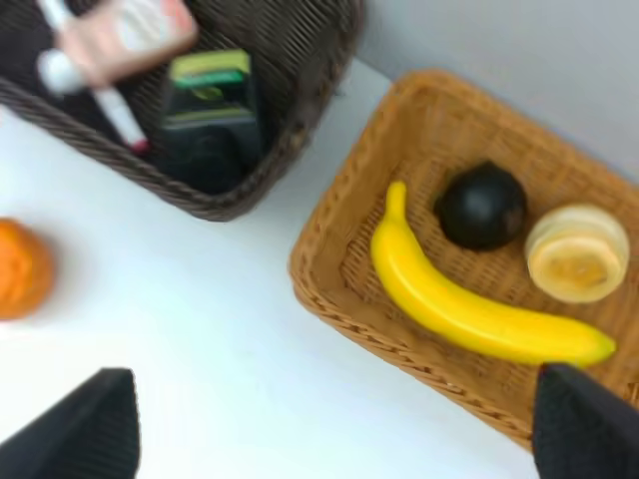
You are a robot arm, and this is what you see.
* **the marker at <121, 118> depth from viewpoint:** 17 in.
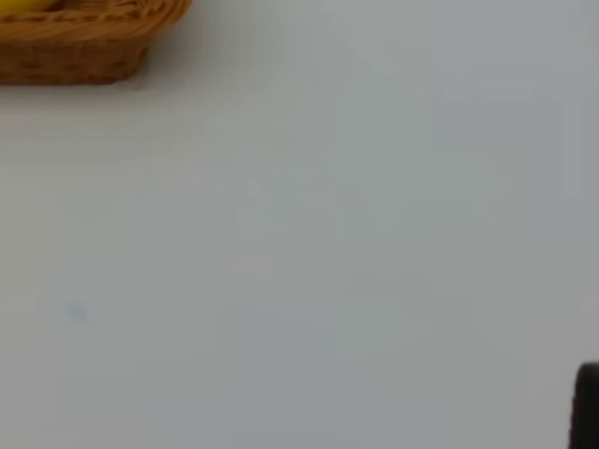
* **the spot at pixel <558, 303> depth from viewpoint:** 18 in.
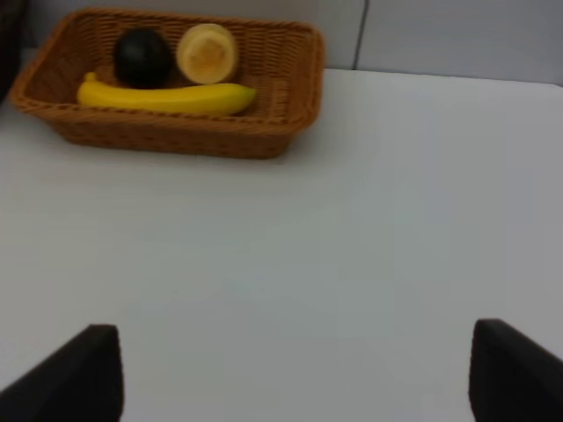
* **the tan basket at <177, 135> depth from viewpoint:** 20 in.
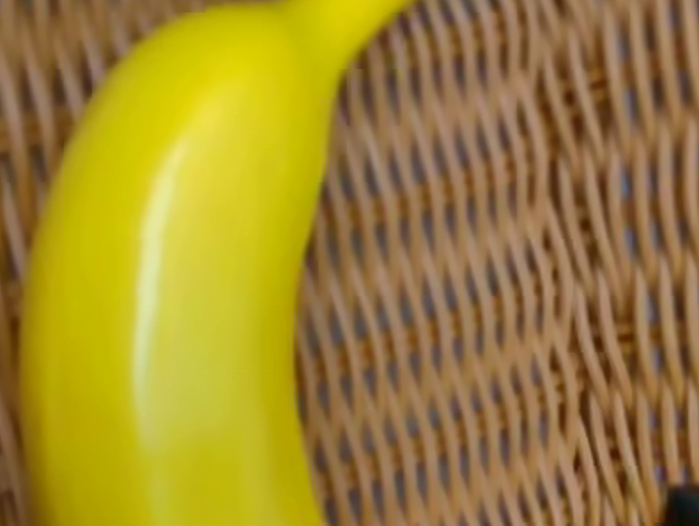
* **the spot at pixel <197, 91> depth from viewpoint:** 5 in.
